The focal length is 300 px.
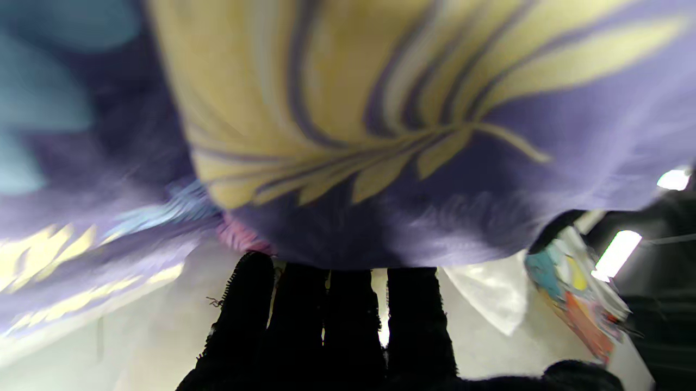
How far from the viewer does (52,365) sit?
46.1cm

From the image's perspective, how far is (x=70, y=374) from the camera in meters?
0.468

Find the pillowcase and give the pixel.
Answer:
(380, 136)

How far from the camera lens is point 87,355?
490 mm

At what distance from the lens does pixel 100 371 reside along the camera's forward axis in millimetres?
489

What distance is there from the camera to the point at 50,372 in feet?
1.499
